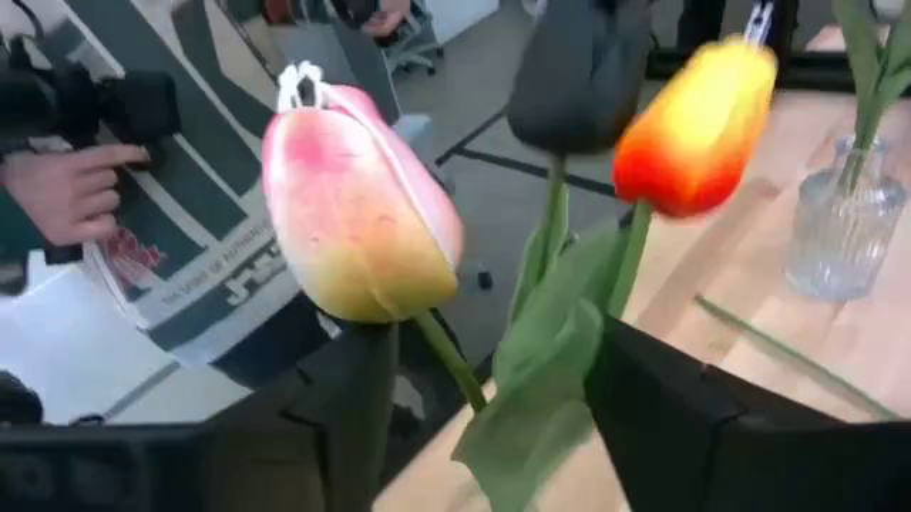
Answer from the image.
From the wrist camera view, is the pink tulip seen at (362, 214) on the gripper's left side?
yes
